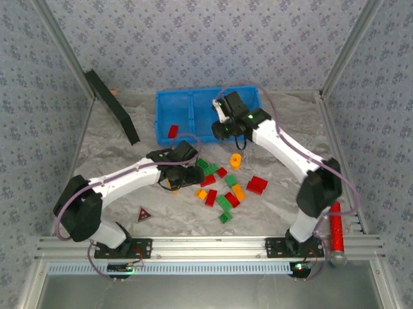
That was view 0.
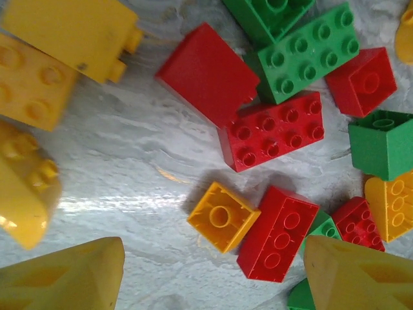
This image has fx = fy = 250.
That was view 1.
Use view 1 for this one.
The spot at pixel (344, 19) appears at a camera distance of one hundred forty-four millimetres.
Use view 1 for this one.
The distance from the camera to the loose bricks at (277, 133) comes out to one hundred fifty-one millimetres.
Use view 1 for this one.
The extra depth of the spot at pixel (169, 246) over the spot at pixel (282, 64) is thirty-six millimetres.
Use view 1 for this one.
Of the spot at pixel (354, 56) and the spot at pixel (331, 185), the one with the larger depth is the spot at pixel (331, 185).
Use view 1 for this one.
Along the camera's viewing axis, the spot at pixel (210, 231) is one hundred fifty-eight millimetres out.
